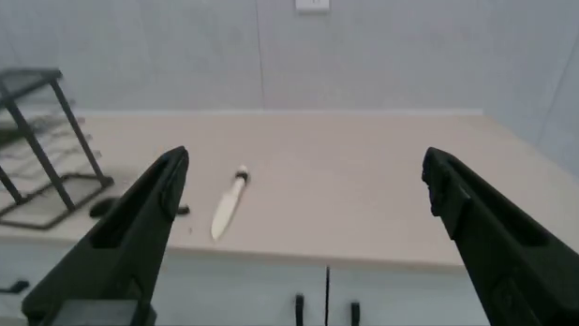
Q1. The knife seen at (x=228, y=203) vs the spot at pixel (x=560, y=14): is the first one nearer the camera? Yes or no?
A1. yes

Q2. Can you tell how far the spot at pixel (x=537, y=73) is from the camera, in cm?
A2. 84.1 centimeters

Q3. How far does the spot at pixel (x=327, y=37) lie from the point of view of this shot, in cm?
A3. 83.8 centimeters

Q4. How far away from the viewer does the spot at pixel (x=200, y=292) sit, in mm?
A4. 490 millimeters

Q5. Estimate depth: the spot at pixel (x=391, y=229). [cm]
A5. 41.9 centimeters

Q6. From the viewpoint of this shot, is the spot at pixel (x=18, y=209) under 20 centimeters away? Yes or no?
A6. no

